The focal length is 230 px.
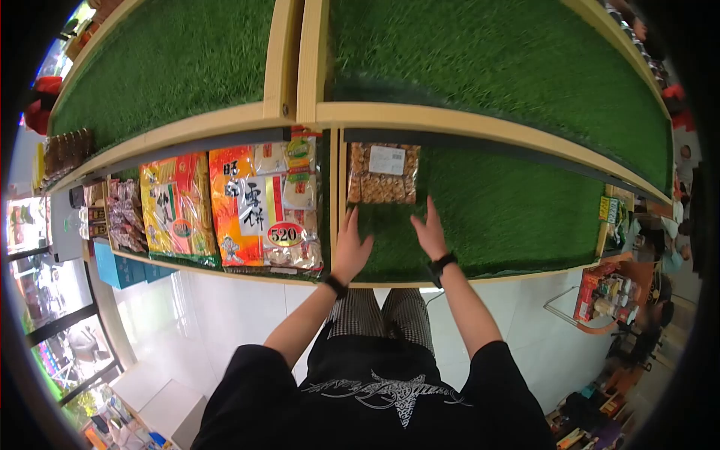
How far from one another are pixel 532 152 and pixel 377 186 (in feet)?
1.737

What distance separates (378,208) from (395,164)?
13.9 cm

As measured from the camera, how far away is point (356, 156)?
525 mm

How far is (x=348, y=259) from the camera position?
0.432m

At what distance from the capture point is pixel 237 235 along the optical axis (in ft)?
1.847

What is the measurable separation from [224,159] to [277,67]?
0.479 meters

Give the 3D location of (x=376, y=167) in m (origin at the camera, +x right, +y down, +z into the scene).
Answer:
(0.044, -0.123, 0.526)

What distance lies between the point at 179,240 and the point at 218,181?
0.281 metres

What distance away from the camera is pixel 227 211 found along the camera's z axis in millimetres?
553

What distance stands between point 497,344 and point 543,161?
621mm

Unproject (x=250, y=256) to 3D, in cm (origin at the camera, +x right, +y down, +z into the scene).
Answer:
(-29.2, 10.0, 57.4)

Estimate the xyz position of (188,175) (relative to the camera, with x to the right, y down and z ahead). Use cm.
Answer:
(-51.7, -13.5, 55.2)

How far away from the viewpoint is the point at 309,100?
0.162 metres

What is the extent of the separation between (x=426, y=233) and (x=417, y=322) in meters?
0.382

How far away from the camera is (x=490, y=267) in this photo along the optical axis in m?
0.637

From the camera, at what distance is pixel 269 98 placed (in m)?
0.158

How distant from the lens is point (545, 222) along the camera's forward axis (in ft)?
2.012

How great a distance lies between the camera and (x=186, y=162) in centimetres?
54.8
